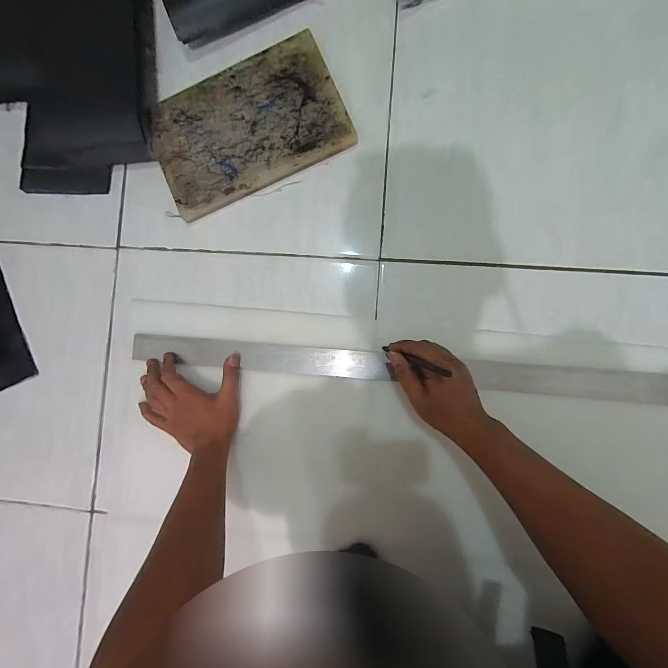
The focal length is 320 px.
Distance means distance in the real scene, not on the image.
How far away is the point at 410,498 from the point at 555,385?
0.816 feet

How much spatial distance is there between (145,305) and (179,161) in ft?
0.714

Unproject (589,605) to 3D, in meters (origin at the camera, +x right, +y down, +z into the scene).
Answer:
(0.203, 0.216, 0.252)

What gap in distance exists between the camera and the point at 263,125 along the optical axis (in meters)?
0.450

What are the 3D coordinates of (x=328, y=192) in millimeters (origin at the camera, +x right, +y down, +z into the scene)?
(-7, -207, 460)

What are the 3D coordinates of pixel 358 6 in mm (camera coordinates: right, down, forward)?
(37, -484, 466)

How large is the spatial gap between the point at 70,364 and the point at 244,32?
57.4cm

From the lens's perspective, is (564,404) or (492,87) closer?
(564,404)

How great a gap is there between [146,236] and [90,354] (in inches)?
7.74

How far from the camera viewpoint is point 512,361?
17.07 inches

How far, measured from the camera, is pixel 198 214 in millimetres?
459

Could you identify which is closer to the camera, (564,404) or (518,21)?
(564,404)

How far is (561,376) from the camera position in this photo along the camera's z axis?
429 millimetres

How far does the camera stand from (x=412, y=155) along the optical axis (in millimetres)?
454

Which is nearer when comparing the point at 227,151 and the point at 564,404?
the point at 564,404

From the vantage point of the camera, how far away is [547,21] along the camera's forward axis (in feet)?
1.510

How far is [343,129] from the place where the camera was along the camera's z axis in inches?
17.44

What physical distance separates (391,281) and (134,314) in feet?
1.259

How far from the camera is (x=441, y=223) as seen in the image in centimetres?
44.9

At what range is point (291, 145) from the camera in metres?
0.444

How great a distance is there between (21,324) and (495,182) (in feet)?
2.420
